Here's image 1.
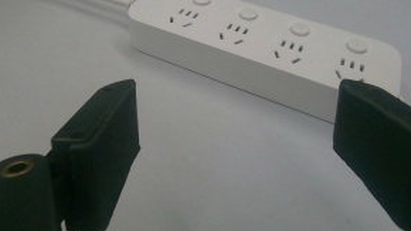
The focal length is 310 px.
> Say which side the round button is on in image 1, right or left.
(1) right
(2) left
(1)
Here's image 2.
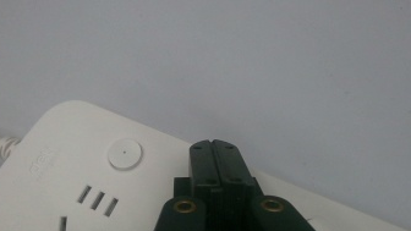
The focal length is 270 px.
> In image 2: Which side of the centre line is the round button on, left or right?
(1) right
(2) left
(2)
